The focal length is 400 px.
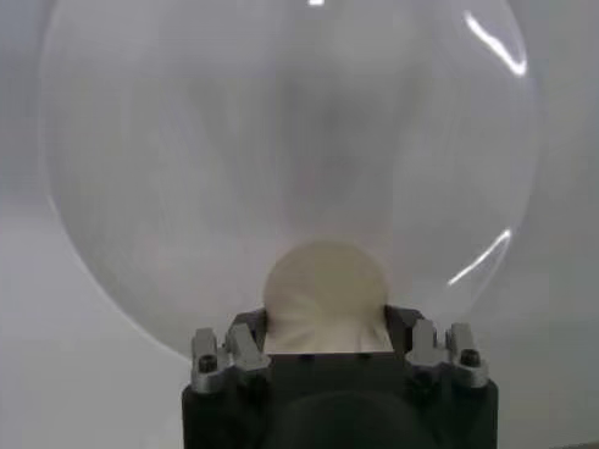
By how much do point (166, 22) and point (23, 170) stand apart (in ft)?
0.410

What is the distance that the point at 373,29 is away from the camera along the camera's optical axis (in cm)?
27.6

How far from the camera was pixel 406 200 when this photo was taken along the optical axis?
295mm

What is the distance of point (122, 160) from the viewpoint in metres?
0.252

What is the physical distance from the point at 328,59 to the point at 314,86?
0.021 metres

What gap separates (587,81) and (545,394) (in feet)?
0.877

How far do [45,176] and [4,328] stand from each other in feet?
0.325

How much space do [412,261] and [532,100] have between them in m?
0.151

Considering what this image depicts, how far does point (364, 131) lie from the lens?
28.5 centimetres

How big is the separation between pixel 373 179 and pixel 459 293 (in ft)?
0.370

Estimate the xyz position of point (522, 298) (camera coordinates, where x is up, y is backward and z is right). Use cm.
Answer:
(-6.1, -32.4, 18.6)

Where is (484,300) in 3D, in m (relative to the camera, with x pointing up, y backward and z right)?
(-0.062, -0.316, 0.150)

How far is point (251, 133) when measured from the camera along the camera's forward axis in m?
0.270

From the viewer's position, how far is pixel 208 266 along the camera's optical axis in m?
0.272

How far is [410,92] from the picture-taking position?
11.25 inches

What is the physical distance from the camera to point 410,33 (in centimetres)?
27.9

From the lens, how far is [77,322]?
10.38 inches

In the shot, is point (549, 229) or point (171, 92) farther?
point (549, 229)

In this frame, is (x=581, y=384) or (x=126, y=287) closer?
(x=126, y=287)

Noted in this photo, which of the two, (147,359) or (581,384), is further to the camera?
(581,384)

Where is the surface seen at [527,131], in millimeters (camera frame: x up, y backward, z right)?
(69, -291, 170)
